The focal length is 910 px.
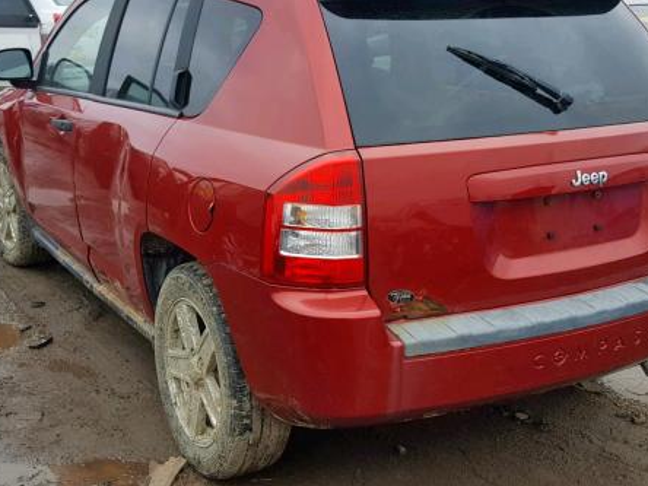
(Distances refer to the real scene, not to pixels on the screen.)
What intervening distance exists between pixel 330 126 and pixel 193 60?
89 centimetres

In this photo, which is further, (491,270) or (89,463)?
(89,463)

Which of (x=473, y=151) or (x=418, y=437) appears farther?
(x=418, y=437)

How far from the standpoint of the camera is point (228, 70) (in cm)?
303

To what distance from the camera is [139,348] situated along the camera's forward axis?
4527 mm

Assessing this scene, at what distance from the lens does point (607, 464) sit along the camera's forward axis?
3.35 meters

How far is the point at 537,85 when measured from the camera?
9.45ft

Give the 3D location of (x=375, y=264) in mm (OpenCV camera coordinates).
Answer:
(146, 62, 2562)

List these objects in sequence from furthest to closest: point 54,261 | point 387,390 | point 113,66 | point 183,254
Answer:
point 54,261 > point 113,66 > point 183,254 > point 387,390

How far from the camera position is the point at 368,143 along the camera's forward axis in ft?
8.47

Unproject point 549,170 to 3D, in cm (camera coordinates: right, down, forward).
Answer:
(69, -22, 275)

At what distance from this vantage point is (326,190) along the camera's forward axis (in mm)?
2527

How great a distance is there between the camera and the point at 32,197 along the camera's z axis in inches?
192

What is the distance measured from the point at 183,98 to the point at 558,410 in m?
1.99

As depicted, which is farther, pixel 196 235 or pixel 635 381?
pixel 635 381

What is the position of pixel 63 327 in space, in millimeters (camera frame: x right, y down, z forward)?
(-1357, 441, 4803)

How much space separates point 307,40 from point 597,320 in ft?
4.07

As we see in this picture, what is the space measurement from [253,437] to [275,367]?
0.46 m

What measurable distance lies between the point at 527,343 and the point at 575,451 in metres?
0.97

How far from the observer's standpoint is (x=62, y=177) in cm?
428

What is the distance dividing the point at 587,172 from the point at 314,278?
3.08 ft

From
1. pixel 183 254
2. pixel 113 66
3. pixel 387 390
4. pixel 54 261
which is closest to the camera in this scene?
pixel 387 390

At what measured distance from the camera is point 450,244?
2.63 meters
